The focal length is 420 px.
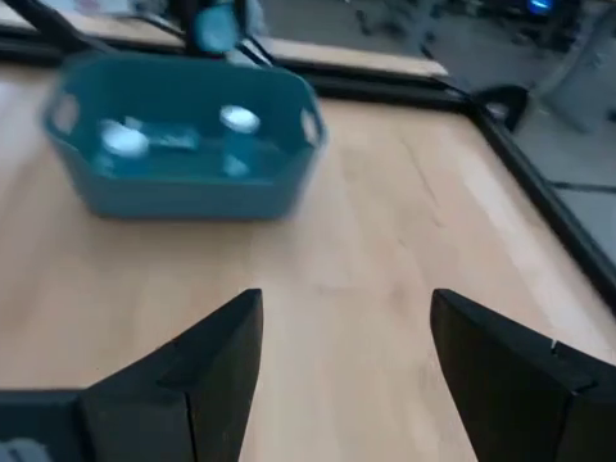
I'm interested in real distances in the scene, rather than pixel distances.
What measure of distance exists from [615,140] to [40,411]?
3432mm

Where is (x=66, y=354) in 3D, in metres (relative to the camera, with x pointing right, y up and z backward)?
(-0.145, -0.074, -0.245)

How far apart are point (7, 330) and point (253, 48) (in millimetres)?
425

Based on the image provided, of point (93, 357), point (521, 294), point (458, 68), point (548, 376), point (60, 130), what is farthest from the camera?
point (458, 68)

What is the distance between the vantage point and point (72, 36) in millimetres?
457

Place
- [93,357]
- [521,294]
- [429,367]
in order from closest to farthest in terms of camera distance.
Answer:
[93,357], [429,367], [521,294]

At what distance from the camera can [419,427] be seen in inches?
9.85

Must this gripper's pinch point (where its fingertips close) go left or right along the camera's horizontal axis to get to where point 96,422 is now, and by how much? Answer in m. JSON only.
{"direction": "left", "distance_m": 0.029}

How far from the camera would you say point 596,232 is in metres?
1.92

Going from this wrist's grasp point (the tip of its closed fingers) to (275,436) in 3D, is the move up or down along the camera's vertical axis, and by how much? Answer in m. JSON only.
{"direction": "down", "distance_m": 0.097}

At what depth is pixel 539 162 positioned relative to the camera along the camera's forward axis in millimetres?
2318

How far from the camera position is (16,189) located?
336 millimetres

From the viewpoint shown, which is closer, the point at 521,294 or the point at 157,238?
the point at 157,238

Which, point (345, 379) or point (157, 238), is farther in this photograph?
point (157, 238)

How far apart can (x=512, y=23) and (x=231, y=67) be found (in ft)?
15.52

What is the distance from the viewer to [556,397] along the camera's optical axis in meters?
0.06

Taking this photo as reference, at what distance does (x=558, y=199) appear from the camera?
426 mm

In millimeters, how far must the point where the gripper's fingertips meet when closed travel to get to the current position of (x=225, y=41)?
178

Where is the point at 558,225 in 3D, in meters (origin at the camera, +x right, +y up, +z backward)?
(0.248, 0.006, -0.409)

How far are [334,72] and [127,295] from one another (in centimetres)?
41.8

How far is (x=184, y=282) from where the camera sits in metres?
0.30

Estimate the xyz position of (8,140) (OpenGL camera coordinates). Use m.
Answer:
(-0.277, 0.084, -0.378)

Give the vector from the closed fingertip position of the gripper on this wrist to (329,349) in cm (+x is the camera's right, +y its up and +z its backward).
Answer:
(0.4, -6.1, -16.9)

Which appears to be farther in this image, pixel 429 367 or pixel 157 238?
pixel 157 238

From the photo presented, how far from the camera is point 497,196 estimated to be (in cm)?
44.6

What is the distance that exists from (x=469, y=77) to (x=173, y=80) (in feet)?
10.01

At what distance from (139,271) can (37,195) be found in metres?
0.12
